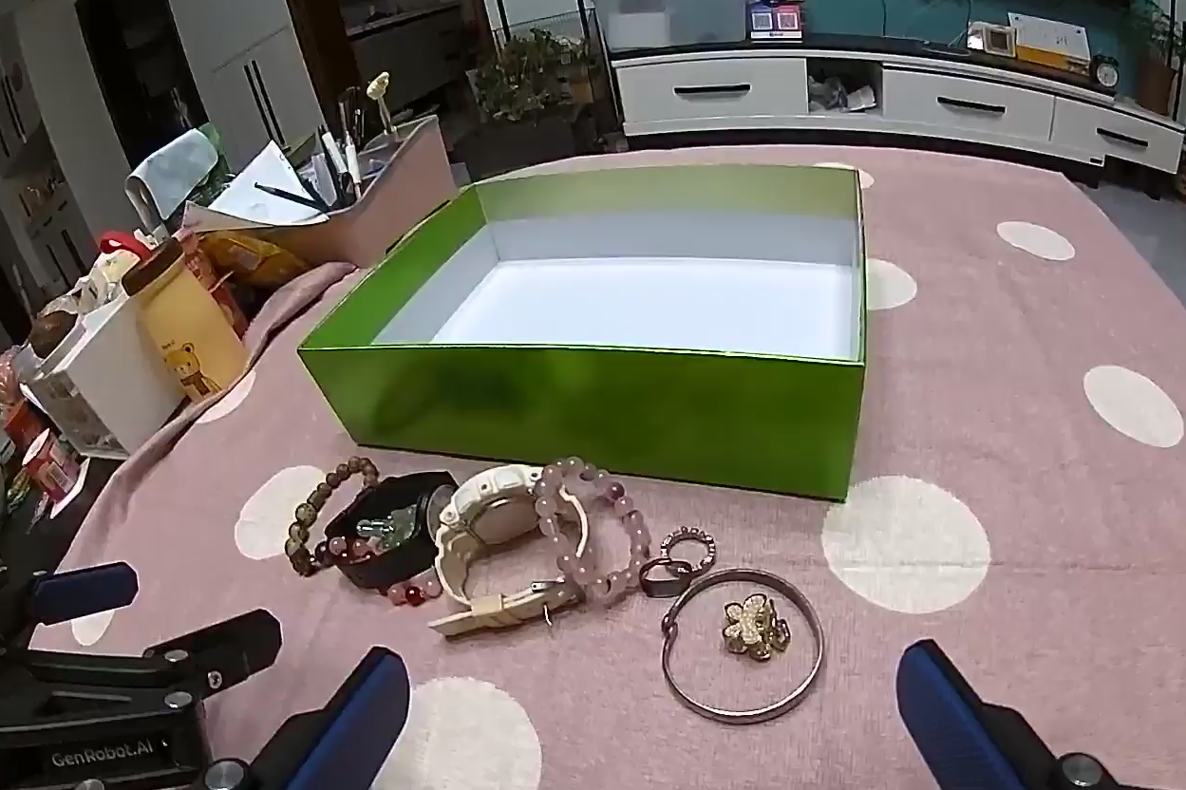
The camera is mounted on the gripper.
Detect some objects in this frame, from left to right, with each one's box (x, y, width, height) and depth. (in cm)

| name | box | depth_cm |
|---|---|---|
| brown bead bracelet | [285, 457, 94, 120] | 25.4 |
| green cardboard box | [300, 165, 565, 334] | 33.5 |
| white wristwatch | [429, 464, 160, 173] | 22.7 |
| potted plant | [457, 28, 136, 151] | 165.4 |
| pink bead bracelet | [534, 457, 116, 149] | 23.8 |
| white tv cabinet | [612, 39, 570, 134] | 135.8 |
| silver ring | [639, 556, 57, 42] | 22.8 |
| gold flower brooch | [723, 592, 68, 69] | 19.8 |

